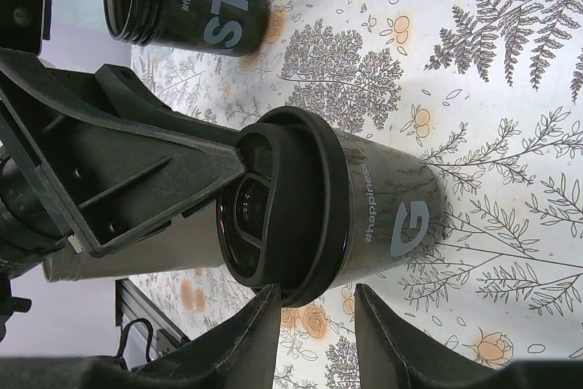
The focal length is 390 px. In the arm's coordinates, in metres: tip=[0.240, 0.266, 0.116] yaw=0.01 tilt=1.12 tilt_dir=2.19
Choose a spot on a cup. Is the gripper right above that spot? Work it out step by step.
Cup: at (367, 210)
Spot straight below the gripper: (461, 274)
Gap right in the picture ≈ 0.002 m
Gap up in the picture ≈ 0.032 m
Picture right, in the arm's axes = (cos(yaw), sin(yaw)) = (cos(0.01), sin(0.01)) = (1.000, 0.010)
Picture up, in the arm's axes = (-sin(yaw), cos(yaw)) = (-0.010, 1.000)
Move = gap right × picture right + gap up × picture up = 0.002 × (1.000, 0.010) + 0.032 × (-0.010, 1.000) = (0.002, 0.032) m
Target = tip + move = (0.240, 0.266) + (0.002, 0.032) = (0.242, 0.298) m
Distance to move = √(0.002² + 0.032²) = 0.032 m
Lined up (within 0.02 m)? 0.032 ≥ 0.02, so no
